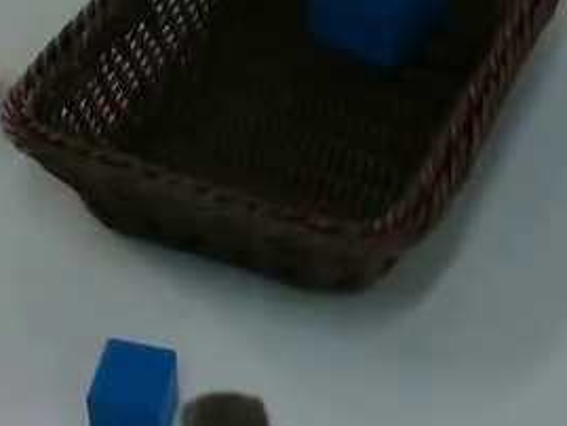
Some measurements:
**Question:** what depth is the point at (165, 298) at
I need it in centimeters. No need to be exact. Digits only.
**Answer:** 55

**Question:** Which is closer to the camera if you compare the point at (416, 401) and the point at (422, 102)?
**Answer:** point at (416, 401)

**Question:** is the point at (355, 395) further away than 100 cm from cam
Answer yes or no.
**Answer:** no

**Question:** What's the distance between the point at (165, 298) and the point at (416, 401) in centimeters? No need to be exact. Digits only.
**Answer:** 11

**Question:** what's the real distance the point at (532, 279) to the point at (422, 102)
I need it in centimeters. No need to be exact. Digits only.
**Answer:** 11

**Question:** Work out how far the point at (393, 313) is from the camera's viewpoint. I need it in centimeters. No need to be exact. Digits only.
**Answer:** 55

